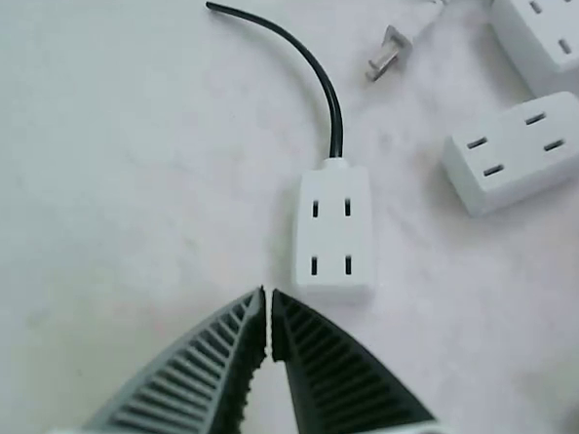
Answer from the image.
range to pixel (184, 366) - 3.7 inches
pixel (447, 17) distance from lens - 8.0 inches
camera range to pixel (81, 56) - 9.7 inches
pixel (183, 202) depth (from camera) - 7.8 inches
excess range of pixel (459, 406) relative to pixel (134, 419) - 2.6 inches
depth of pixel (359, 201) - 6.3 inches
